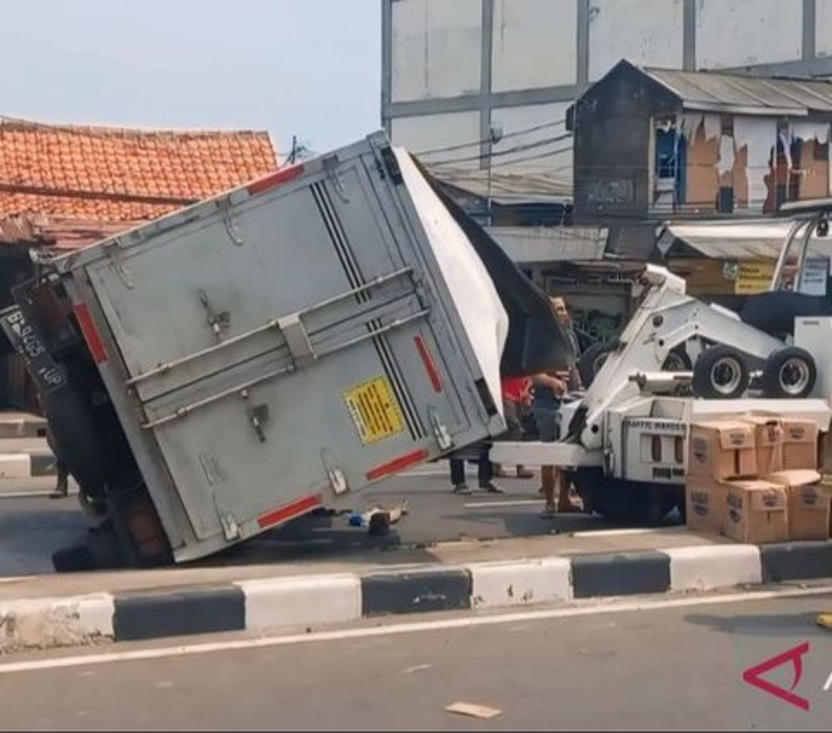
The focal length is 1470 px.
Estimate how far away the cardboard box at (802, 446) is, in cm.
909.4
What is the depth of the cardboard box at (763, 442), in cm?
894.5
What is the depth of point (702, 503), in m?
8.945
